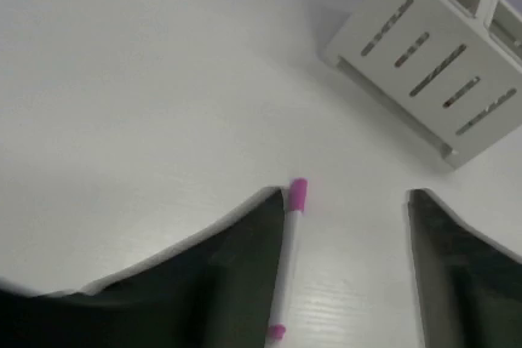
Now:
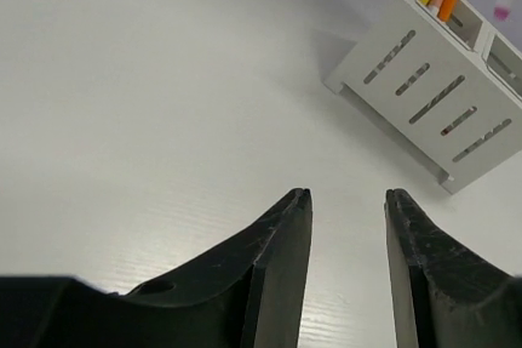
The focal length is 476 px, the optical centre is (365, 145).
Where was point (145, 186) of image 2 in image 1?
[133, 170]
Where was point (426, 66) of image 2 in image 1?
[426, 35]
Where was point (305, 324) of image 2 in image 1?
[305, 307]
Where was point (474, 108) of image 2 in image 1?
[477, 78]
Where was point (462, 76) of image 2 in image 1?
[463, 45]
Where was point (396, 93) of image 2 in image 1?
[395, 65]
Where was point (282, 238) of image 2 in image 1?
on the gripper
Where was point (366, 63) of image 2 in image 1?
[363, 34]
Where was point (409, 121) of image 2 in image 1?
[410, 94]
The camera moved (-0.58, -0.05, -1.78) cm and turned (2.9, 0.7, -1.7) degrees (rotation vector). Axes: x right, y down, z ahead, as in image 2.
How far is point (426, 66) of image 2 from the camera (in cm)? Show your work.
Same point in image 1: (426, 35)
Lens distortion: small
Without the rotation = (426, 35) rotated by (-2.9, -0.7, 1.7) degrees = (422, 62)
Parallax in x = 422 - 426 = -4 px, too small to triangulate
Estimated depth ≈ 44.5 cm
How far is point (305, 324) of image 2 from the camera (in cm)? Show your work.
Same point in image 1: (305, 307)
Lens distortion: small
Without the rotation = (305, 307) rotated by (-2.9, -0.7, 1.7) degrees = (293, 333)
Parallax in x = 293 - 305 = -12 px
Pixels from centre = 293 - 365 = -72 px
Depth = (focal length * move right - pixels from centre * move ahead) / parallax = (476 * (-0.58) - (-72) * (-1.78)) / (-12) = (-276.08 - 128.16) / (-12) = -404.24 / (-12) = 33.7 cm
